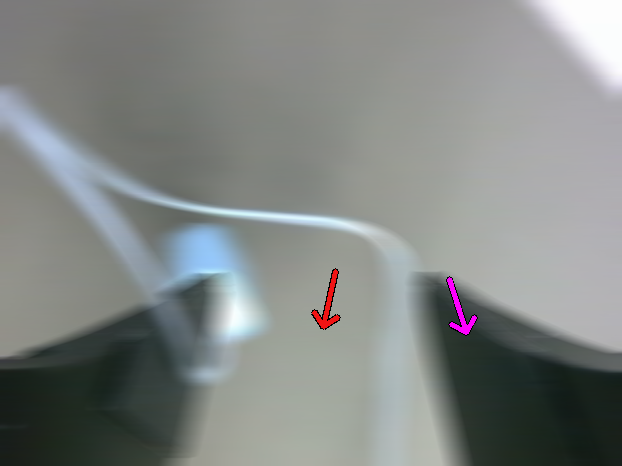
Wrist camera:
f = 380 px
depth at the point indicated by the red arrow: 26.4 centimetres.
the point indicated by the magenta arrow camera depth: 10.2 centimetres.
